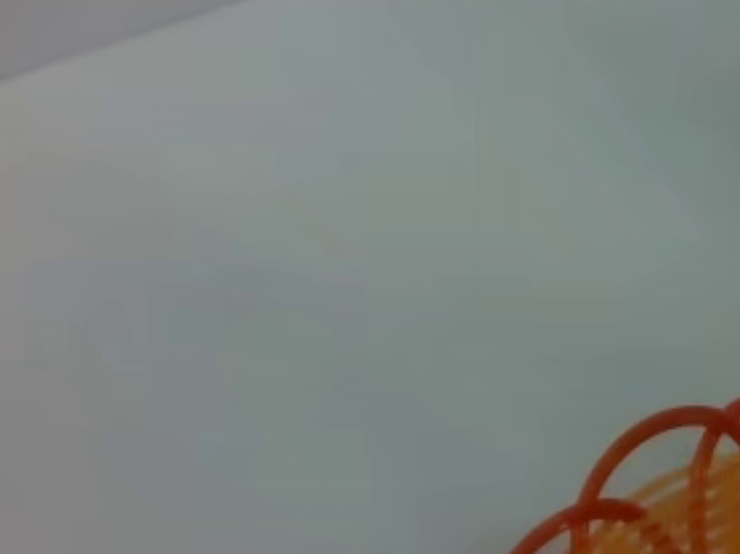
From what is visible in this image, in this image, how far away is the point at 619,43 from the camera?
52.5 cm

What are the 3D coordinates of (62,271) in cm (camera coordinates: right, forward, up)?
(-7.1, 38.7, 0.1)

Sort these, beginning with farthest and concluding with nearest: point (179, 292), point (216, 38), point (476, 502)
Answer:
point (216, 38)
point (179, 292)
point (476, 502)

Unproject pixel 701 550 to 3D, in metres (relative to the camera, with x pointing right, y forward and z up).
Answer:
(0.061, 0.294, -0.051)

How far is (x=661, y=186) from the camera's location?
0.456 meters

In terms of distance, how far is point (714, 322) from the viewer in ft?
1.330

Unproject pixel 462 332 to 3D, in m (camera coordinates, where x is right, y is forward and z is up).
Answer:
(0.022, 0.387, -0.013)

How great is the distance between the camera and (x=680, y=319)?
403mm

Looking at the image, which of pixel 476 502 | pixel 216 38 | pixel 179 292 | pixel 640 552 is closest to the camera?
pixel 640 552

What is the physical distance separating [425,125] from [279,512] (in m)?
0.166

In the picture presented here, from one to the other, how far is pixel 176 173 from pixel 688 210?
5.50 inches

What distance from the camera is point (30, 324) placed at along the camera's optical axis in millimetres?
370

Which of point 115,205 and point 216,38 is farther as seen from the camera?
point 216,38

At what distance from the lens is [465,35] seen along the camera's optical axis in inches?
20.18

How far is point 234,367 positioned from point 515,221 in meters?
0.101

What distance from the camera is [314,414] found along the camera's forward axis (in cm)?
35.6

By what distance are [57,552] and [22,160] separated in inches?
5.44

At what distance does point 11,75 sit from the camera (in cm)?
45.2

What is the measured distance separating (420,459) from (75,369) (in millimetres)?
78

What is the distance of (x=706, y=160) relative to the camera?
0.472 m

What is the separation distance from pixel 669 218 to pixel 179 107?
0.138 meters

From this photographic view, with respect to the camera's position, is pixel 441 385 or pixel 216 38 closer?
pixel 441 385
